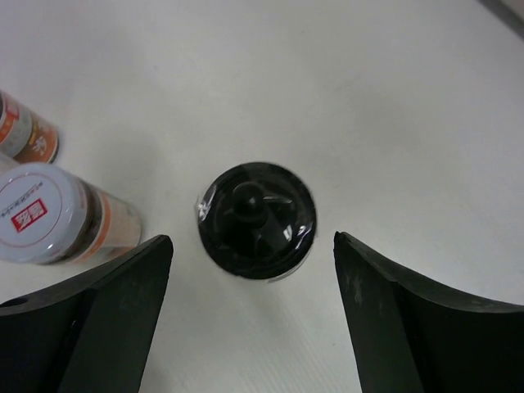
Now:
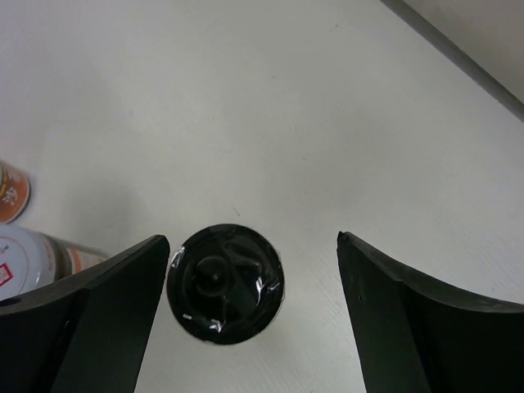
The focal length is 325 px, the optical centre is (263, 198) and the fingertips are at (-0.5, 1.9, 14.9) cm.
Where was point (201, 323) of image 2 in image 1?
[232, 258]
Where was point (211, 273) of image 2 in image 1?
[248, 196]
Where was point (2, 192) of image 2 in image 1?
[32, 141]
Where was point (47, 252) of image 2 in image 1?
[80, 191]
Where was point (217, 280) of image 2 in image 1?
[253, 205]
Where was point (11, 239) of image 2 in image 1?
[46, 176]
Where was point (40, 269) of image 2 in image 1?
[73, 207]
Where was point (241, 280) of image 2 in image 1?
[274, 216]
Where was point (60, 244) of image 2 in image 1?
[91, 187]
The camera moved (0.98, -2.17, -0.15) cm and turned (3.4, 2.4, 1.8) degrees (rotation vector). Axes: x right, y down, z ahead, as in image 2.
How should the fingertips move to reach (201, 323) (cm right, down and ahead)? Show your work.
Same point in image 1: (232, 258)
Lens distortion: small
Corrected for the turn = (232, 258) rotated by (-3.4, -2.4, -1.8) degrees = (220, 280)
Disparity in y = 280 - 323 = -43 px
Pixels from centre = 280 - 198 = 82 px
Depth = (focal length * move down - pixels from centre * move ahead) / disparity = (325 * (-2.17) - 82 * (-0.15)) / (-43) = (-705.25 - (-12.3)) / (-43) = -692.95 / (-43) = 16.1 cm
Right of the camera = (x - centre x) * depth / focal length = (201 - 263) * 16.1 / 325 = -3.1 cm
Down from the camera = (y - centre y) * depth / focal length = (323 - 198) * 16.1 / 325 = 6.2 cm
Offset = (right, down, depth) - fingertips = (-3.1, 6.2, 16.1) - (-0.5, 1.9, 14.9) = (-2.6, 4.3, 1.2) cm
Between the fingers? no
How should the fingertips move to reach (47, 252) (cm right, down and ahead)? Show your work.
Same point in image 1: (80, 191)
Lens distortion: small
Corrected for the turn = (80, 191) rotated by (-3.4, -2.4, -1.8) degrees = (62, 216)
Disparity in y = 216 - 252 = -36 px
Pixels from centre = 216 - 198 = 18 px
Depth = (focal length * move down - pixels from centre * move ahead) / disparity = (325 * (-2.17) - 18 * (-0.15)) / (-36) = (-705.25 - (-2.7)) / (-36) = -702.55 / (-36) = 19.5 cm
Right of the camera ≈ -13.1 cm
Down from the camera ≈ 3.3 cm
Offset = (right, down, depth) - fingertips = (-13.1, 3.3, 19.5) - (-0.5, 1.9, 14.9) = (-12.6, 1.4, 4.6) cm
Between the fingers? no
